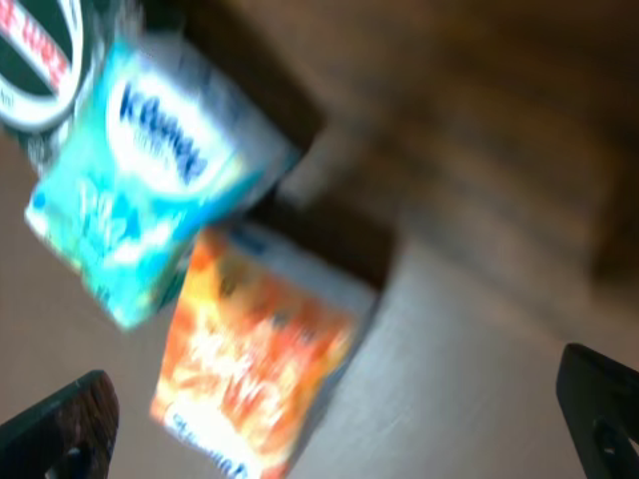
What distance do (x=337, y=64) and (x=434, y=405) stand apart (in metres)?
0.108

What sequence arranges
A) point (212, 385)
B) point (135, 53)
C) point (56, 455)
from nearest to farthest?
point (56, 455)
point (135, 53)
point (212, 385)

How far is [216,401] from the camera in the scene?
0.127 m

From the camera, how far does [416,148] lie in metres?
0.117

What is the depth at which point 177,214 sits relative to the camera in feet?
0.370

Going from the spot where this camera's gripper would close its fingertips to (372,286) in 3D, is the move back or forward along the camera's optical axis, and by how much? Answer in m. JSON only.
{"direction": "forward", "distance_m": 0.037}

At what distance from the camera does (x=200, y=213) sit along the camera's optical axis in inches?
4.44

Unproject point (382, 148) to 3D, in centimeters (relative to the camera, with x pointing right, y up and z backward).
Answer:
(1.8, 2.5, -12.0)

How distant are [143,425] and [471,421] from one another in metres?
0.140

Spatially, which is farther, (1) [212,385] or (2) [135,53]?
(1) [212,385]

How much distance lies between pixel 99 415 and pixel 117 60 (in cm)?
8.3

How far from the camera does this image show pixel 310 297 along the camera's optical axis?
0.369ft

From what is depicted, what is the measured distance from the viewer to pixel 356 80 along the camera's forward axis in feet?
0.386

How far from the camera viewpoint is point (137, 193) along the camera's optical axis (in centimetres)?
11.3

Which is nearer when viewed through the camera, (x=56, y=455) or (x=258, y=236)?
(x=56, y=455)

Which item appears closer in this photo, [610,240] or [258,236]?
[610,240]

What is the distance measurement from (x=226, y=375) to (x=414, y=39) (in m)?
0.105

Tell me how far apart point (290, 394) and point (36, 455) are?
2.35 inches

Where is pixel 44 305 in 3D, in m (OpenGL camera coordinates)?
(-0.122, -0.029, -0.191)

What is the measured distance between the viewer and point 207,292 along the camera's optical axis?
0.119 metres

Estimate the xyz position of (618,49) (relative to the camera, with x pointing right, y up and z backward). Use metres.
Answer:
(0.068, 0.043, -0.096)

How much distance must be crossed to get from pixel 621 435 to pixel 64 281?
193 millimetres

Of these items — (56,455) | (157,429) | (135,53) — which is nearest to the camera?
(56,455)

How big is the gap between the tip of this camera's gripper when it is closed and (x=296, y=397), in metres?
0.024

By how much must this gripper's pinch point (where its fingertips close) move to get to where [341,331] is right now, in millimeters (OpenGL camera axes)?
(5, 11, -15)

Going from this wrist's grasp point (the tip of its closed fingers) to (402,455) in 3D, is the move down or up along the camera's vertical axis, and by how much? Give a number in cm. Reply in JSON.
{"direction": "down", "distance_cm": 4.0}

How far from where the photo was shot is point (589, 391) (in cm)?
8.1
